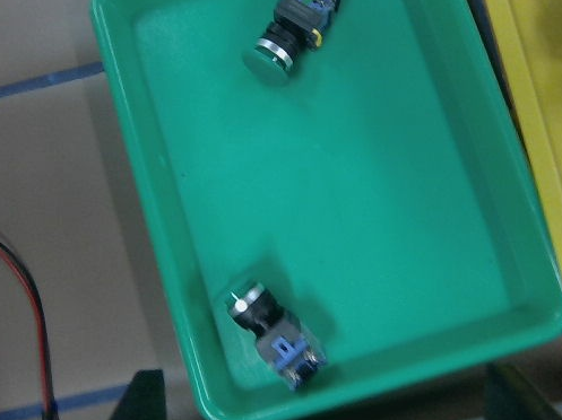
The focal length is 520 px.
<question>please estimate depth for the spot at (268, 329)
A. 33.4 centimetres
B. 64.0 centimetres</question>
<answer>A</answer>
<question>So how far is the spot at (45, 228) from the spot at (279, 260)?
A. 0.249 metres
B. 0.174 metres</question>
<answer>B</answer>
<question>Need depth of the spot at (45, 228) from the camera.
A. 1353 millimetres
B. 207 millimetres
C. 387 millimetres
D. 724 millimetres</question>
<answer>C</answer>
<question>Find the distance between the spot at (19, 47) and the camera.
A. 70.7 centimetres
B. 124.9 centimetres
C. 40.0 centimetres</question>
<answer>C</answer>
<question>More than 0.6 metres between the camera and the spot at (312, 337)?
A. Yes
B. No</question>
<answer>B</answer>
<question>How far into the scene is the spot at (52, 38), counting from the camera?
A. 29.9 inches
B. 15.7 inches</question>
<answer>B</answer>
